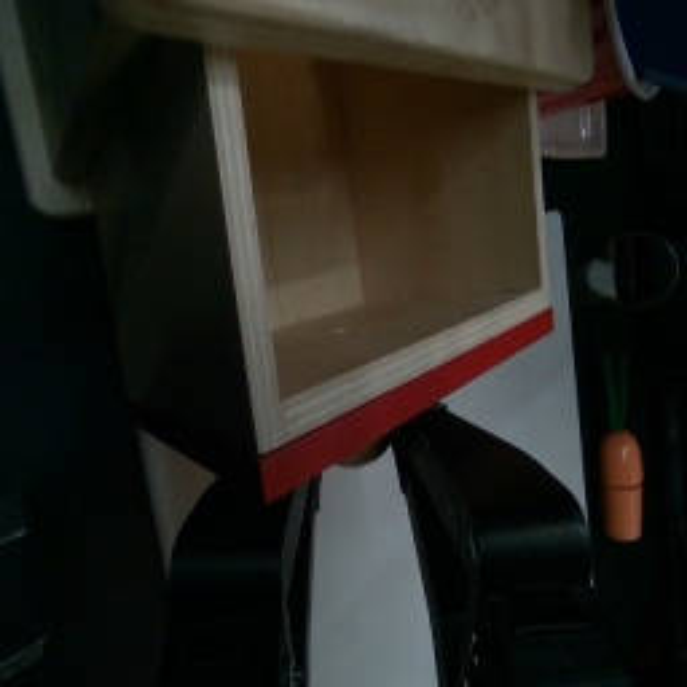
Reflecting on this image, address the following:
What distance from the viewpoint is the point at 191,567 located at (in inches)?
2.75

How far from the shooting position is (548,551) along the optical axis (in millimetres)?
71

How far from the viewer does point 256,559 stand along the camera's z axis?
0.070m

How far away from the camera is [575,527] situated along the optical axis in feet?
0.236

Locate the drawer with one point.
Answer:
(374, 216)

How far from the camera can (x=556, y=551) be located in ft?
0.233

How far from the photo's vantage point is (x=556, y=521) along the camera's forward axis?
0.072 m
